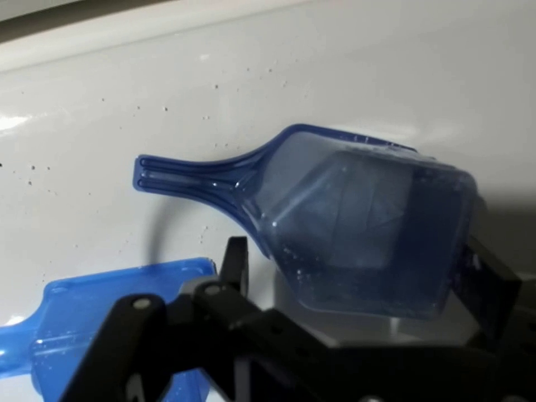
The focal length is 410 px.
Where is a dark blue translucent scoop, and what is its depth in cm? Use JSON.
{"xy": [362, 206], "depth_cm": 12.5}
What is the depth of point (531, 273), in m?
0.221
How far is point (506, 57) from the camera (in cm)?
19.5
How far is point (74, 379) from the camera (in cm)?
8.4
